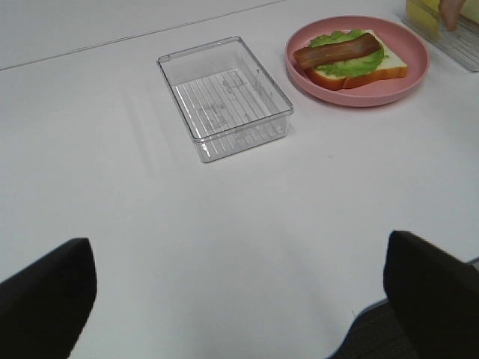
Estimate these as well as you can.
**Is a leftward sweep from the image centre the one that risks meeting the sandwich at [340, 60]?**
No

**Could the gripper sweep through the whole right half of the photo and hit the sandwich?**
Yes

